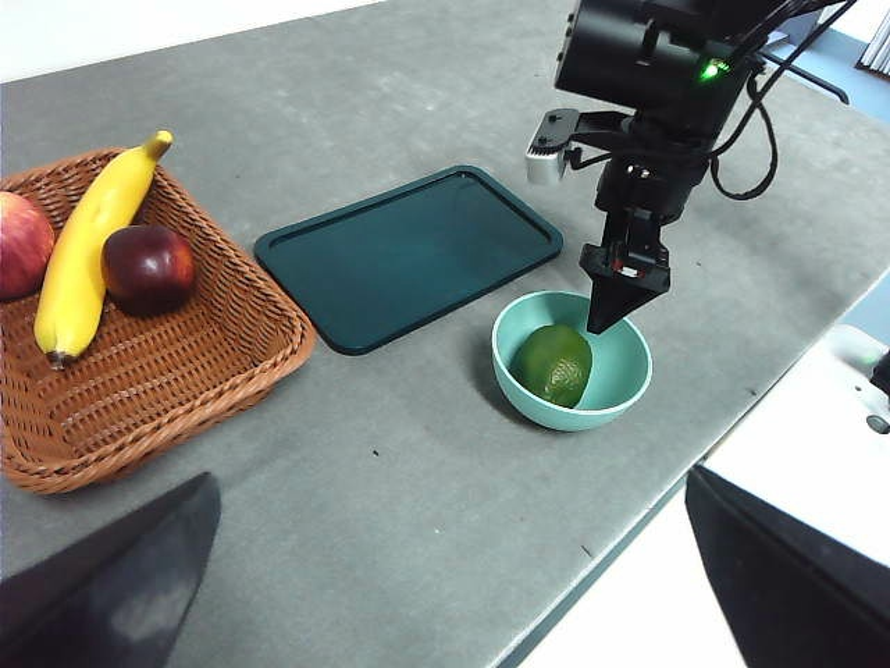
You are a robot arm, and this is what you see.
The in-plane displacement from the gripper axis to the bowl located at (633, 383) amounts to 13.4 cm right and 13.1 cm down.
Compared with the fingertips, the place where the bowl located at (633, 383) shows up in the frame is higher.
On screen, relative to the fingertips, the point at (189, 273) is higher.
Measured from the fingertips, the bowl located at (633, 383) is 38.0 cm away.
